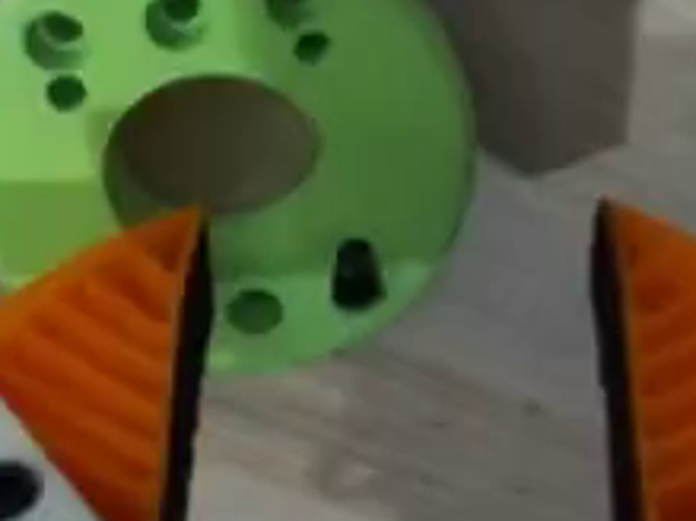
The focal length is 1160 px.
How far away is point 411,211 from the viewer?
0.201m

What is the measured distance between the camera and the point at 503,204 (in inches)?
8.86

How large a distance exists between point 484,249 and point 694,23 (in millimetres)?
59

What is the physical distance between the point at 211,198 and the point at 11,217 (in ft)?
0.122

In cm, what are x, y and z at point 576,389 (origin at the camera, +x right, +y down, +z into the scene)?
(4.9, 2.8, 25.2)

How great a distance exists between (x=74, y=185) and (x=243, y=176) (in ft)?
0.110

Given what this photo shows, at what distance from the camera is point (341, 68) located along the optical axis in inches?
7.32

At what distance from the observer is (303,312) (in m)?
0.212

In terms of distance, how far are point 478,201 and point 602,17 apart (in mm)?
43

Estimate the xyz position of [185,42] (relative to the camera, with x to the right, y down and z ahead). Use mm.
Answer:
(-26, -35, 184)

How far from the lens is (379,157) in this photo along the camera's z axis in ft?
0.640

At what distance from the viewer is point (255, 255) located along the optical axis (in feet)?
0.686

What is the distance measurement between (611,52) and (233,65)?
7.1cm

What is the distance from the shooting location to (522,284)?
236 mm

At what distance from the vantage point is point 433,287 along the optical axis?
0.772ft

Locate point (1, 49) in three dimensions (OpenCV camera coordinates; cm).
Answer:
(-5.4, -3.3, 18.1)

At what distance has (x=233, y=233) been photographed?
0.700 ft
